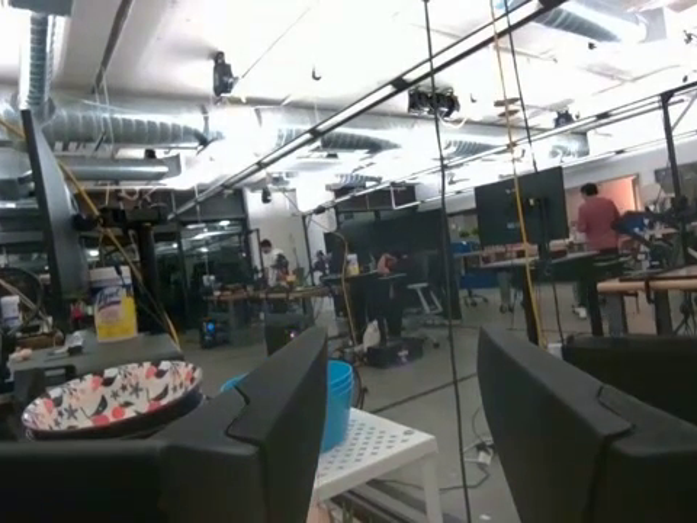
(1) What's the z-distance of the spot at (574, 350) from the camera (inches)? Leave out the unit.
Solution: 92.6
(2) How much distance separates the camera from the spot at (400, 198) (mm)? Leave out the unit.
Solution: 5636
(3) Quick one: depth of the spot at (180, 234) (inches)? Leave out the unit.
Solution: 230.3
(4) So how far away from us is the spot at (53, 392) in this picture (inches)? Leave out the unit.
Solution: 14.5
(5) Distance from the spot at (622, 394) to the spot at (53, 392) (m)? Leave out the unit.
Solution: 0.413
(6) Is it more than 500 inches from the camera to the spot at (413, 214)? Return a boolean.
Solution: False
